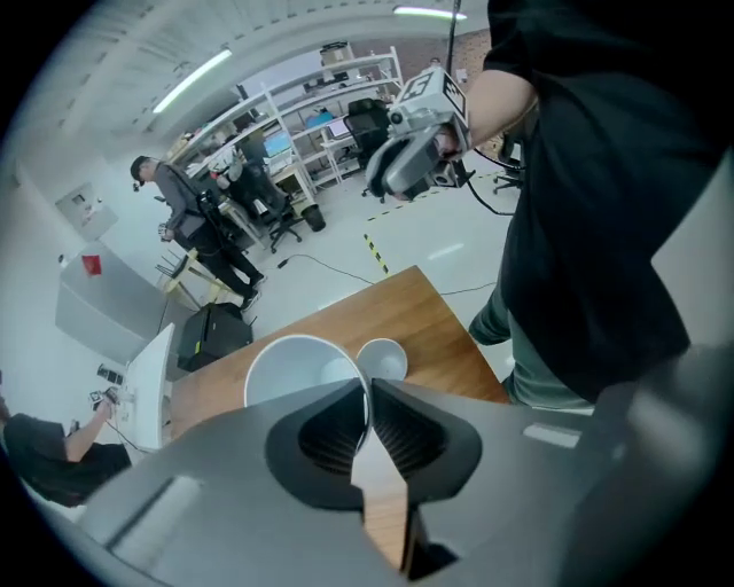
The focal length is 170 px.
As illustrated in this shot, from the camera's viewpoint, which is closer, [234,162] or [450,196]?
[234,162]

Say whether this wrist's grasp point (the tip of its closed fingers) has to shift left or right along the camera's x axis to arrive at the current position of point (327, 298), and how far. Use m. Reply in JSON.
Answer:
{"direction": "left", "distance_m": 0.343}

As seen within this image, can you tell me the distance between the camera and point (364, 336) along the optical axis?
14.00 inches

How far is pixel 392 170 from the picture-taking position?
0.153m

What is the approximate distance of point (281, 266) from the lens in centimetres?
183.7

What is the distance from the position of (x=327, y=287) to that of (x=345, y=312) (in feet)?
3.768

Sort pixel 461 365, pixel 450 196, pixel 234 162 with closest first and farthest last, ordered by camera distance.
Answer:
pixel 461 365 < pixel 234 162 < pixel 450 196

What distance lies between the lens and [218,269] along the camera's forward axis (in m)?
1.322

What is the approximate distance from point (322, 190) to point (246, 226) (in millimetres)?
1434

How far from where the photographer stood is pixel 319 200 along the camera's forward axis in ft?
8.185

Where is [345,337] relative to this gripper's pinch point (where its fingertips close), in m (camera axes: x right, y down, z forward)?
(-0.054, 0.047, 0.254)

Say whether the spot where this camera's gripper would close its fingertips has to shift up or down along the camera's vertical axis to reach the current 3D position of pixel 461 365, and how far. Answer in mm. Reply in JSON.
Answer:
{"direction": "down", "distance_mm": 81}

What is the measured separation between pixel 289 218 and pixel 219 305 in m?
1.526

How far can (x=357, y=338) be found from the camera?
0.356m

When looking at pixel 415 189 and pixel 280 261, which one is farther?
pixel 280 261

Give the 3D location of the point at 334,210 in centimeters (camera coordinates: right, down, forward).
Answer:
(-44.0, -109.4, 218.4)

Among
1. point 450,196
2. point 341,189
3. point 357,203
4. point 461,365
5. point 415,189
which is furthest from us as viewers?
point 341,189

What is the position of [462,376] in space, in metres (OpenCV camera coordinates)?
(0.170, 0.152, 0.267)

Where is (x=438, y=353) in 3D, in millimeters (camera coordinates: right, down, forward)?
(134, 117, 299)

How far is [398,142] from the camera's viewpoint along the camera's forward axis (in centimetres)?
18.6

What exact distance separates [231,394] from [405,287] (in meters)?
0.532

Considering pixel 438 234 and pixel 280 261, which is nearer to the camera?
pixel 438 234

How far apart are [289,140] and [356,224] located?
1.373m

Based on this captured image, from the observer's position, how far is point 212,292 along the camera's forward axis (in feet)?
5.613

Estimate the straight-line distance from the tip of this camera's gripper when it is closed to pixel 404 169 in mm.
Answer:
184

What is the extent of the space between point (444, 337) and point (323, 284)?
4.385 feet

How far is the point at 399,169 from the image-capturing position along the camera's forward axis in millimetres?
150
